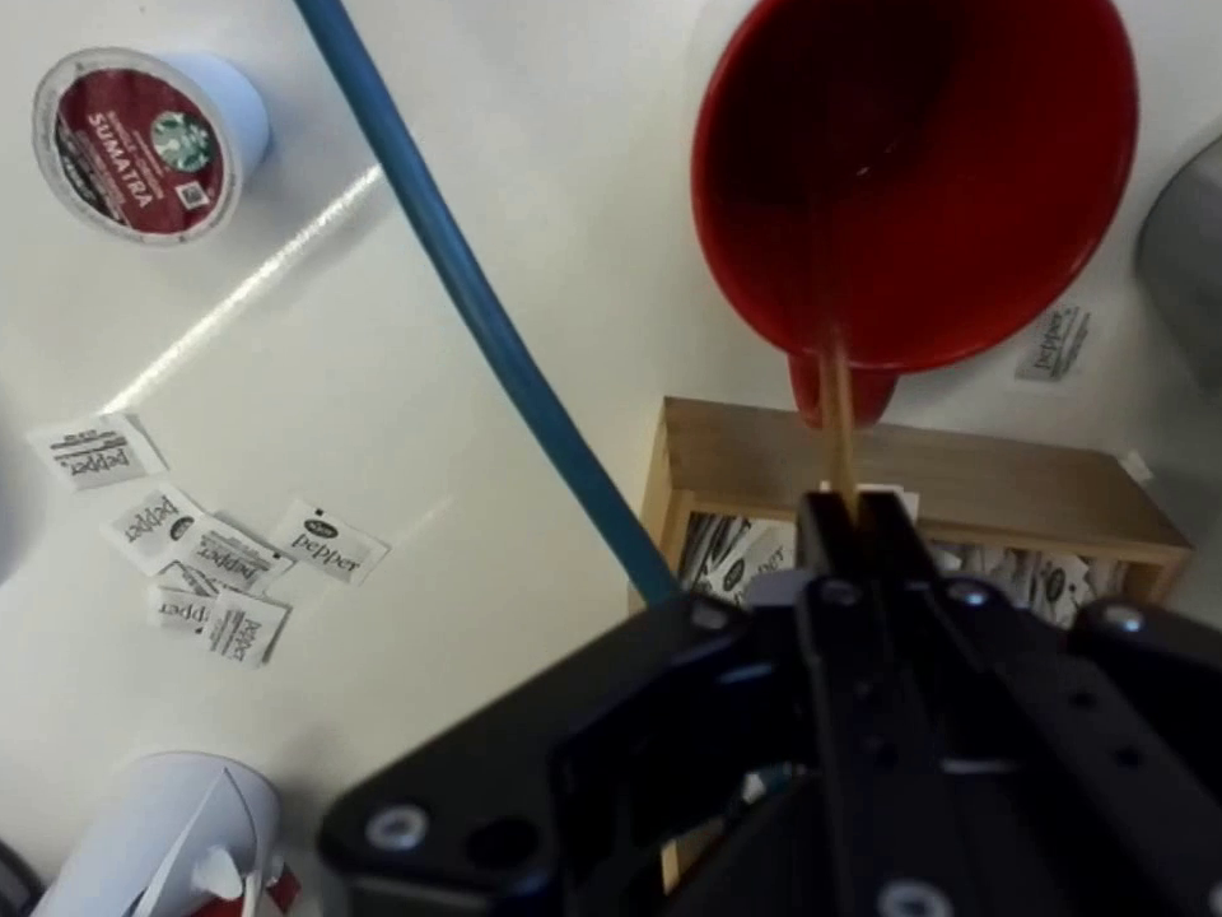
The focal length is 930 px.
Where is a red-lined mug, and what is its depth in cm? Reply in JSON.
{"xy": [917, 180], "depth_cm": 26.9}
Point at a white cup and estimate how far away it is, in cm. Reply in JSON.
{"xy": [153, 815], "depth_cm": 37.8}
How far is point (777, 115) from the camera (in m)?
0.276
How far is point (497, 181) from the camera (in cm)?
29.1
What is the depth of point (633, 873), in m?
0.109
